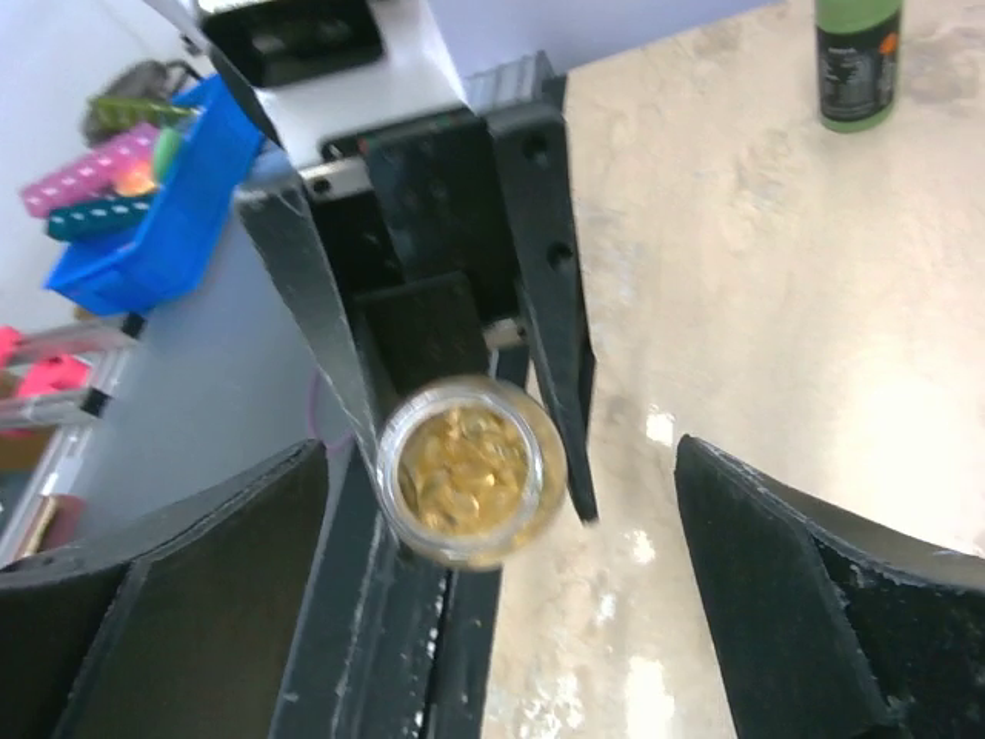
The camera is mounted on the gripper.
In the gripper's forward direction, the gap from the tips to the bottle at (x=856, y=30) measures 326 millimeters.
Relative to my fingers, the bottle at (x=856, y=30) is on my right.
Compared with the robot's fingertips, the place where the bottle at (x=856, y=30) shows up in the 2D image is higher.
